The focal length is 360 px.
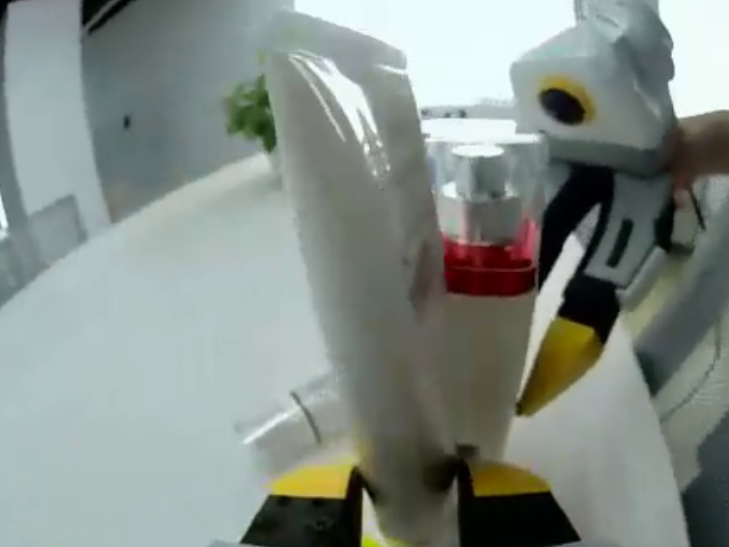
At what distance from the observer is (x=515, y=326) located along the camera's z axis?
3.48 inches

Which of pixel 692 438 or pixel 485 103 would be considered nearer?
pixel 692 438

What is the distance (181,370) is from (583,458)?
30.5 centimetres

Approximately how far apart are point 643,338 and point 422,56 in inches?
83.90

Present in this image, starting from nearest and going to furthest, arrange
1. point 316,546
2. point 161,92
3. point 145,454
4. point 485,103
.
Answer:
point 316,546
point 145,454
point 485,103
point 161,92

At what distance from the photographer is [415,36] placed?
5.913 feet

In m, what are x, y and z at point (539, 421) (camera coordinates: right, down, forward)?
(0.105, 0.088, 0.184)

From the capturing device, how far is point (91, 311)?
0.400 meters

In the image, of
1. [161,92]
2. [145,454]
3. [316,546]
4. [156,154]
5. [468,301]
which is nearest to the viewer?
[316,546]

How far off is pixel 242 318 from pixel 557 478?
0.295 meters

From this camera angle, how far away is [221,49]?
6.584 ft

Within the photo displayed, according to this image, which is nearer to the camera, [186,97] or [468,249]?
[468,249]

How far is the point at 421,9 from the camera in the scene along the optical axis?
171.2 centimetres

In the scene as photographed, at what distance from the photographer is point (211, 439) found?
20.3 cm

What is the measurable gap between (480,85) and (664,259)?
2133mm

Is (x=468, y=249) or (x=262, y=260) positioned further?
(x=262, y=260)

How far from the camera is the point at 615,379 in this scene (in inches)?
7.81

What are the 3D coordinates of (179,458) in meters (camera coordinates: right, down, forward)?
(-0.125, 0.116, 0.189)

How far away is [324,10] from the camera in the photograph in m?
1.828

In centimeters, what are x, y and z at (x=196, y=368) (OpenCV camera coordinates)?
(-14.3, 7.6, 27.0)

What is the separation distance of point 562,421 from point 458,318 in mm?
154

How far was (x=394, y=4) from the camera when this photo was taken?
173.5cm

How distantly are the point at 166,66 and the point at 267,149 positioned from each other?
2.187 m
